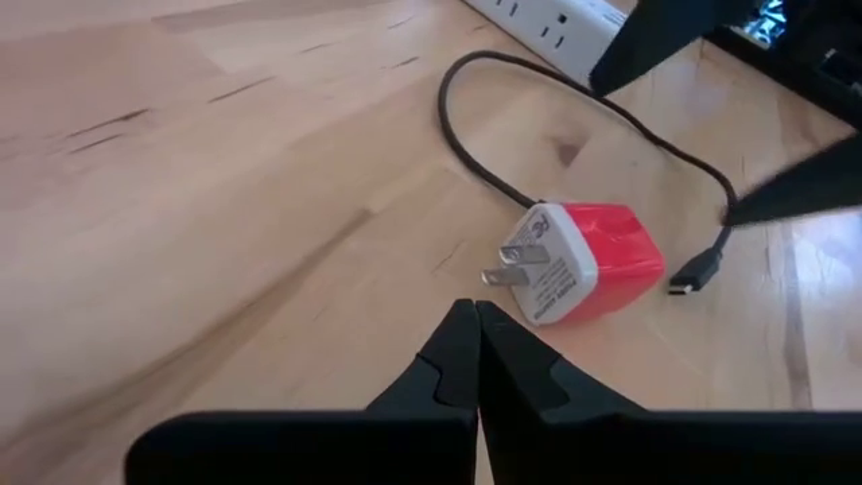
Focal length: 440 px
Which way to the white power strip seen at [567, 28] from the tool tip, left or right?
right
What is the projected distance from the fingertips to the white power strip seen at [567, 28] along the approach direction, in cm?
around 22 cm
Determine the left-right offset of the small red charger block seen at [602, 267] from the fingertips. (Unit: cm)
right 4 cm
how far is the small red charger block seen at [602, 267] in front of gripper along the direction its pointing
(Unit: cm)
around 2 cm
